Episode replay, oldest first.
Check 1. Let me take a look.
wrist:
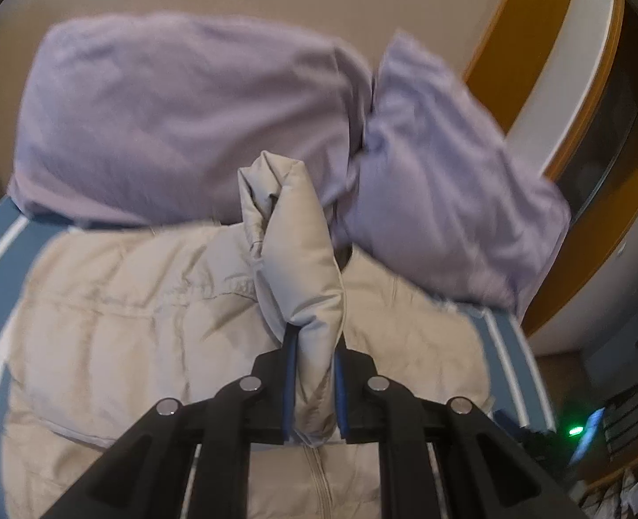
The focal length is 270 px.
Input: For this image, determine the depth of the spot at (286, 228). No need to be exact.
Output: It's roughly 11 cm from the lens.
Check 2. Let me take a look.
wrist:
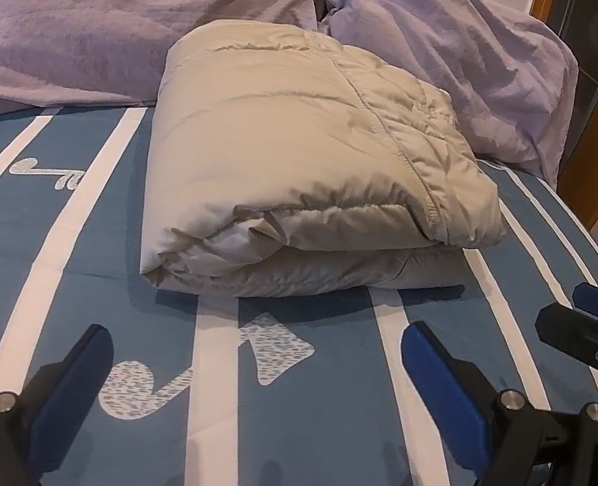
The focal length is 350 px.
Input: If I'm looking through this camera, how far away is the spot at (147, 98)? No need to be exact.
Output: The depth is 42 cm.
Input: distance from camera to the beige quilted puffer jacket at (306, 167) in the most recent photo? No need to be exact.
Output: Around 19 cm.
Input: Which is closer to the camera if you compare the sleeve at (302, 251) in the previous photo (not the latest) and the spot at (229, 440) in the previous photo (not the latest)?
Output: Should be the spot at (229, 440) in the previous photo (not the latest).
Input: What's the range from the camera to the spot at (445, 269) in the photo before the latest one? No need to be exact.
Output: About 43 cm from the camera.
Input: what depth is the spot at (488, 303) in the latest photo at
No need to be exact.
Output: It's roughly 30 cm from the lens.
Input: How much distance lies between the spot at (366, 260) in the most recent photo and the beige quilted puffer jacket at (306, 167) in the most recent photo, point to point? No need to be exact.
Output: Straight line: 9 cm.
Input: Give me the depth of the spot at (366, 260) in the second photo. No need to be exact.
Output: 25 cm.
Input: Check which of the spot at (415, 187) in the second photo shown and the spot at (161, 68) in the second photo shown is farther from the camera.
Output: The spot at (161, 68) in the second photo shown, I'd say.
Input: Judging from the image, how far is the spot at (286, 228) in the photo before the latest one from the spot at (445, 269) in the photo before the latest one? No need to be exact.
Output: 39 cm or so.
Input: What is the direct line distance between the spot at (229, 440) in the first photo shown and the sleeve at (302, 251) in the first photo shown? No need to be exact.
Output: It comes to 8 cm.
